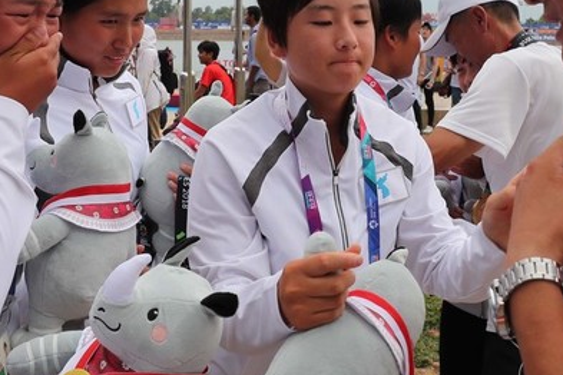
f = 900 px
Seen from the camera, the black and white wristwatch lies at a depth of 690 millimeters.
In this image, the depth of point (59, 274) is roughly 1146 millimeters.
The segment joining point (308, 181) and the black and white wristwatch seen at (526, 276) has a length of 531 millimeters.
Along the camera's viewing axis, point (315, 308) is 994 millimeters out.
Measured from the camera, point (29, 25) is 1067 millimeters away.
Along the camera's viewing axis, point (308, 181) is 1195 millimeters out.
